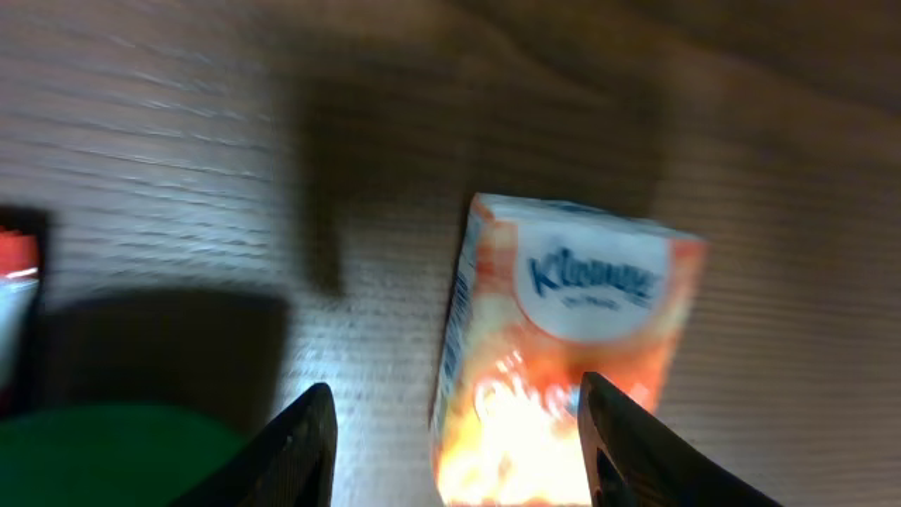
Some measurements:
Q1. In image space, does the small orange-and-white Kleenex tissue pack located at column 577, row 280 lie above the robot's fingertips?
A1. Yes.

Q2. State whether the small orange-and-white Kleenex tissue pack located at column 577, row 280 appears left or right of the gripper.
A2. Right.

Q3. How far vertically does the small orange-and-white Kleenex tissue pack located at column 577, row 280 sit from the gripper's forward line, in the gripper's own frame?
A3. Up by 2.5 centimetres.

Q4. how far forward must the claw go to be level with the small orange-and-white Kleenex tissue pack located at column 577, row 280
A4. 1.3 centimetres.

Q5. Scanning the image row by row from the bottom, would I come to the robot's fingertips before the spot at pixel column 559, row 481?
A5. No.

